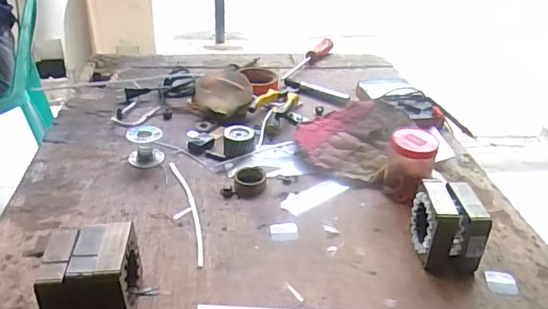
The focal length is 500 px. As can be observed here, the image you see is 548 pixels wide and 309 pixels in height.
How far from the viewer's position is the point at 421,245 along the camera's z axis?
558mm

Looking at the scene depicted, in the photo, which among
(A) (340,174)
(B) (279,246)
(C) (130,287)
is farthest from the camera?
(A) (340,174)

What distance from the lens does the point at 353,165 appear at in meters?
0.72

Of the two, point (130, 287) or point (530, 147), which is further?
point (530, 147)

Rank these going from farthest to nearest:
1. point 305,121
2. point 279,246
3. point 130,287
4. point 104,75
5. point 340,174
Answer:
point 104,75, point 305,121, point 340,174, point 279,246, point 130,287

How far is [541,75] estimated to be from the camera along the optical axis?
2.53 metres

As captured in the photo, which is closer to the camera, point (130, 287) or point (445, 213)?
point (130, 287)

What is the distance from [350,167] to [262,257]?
0.22m

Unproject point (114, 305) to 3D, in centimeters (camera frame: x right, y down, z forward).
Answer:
(-14.0, 13.3, 44.2)

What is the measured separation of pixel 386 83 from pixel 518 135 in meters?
1.91

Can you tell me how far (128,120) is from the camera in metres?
0.82

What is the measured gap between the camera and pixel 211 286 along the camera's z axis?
52.0 cm

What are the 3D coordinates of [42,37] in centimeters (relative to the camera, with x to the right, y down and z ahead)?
(-114.3, -57.8, 248.3)

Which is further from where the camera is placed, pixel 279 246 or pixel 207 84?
pixel 207 84

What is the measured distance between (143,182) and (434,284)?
385mm

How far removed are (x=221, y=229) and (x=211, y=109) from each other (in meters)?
0.28

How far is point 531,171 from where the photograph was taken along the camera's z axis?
192.8 cm

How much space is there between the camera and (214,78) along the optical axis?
0.87 meters

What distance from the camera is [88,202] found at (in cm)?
63.3

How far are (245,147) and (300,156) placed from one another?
8.2 centimetres

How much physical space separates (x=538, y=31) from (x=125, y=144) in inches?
94.82

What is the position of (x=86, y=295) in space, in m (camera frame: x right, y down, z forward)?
(-0.161, 0.120, 0.429)

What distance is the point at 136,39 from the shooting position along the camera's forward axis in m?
2.64
